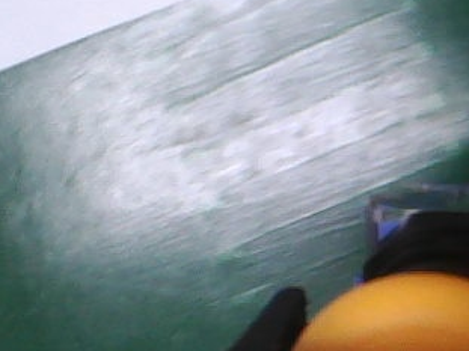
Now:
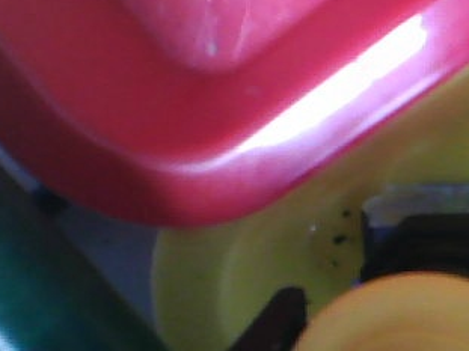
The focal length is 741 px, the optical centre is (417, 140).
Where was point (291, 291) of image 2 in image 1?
on the gripper
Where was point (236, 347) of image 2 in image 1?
on the gripper
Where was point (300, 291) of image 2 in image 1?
on the gripper
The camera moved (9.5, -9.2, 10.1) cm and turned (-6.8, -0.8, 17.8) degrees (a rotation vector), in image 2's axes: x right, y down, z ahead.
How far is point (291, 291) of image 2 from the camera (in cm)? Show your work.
In image 1: it moves with the camera, so can't triangulate
Estimated depth ≈ 11.1 cm
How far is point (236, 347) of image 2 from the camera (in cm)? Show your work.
In image 1: it moves with the camera, so can't triangulate
Estimated depth ≈ 9.3 cm
